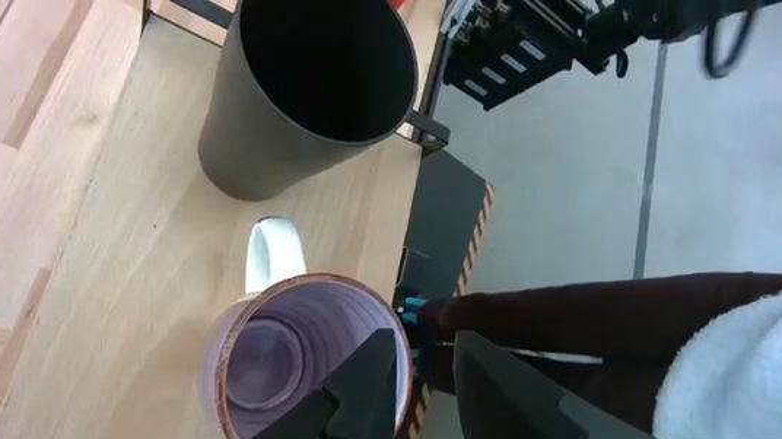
If you slide a card upward over the picture from the bottom, which of the purple cup seen at 296,327 or the handle seen at 273,247 disappears later?
Answer:
The handle.
When a scanner sweeps this picture from top to bottom, does it reach the handle seen at 273,247 earlier than the purple cup seen at 296,327?
Answer:
Yes.
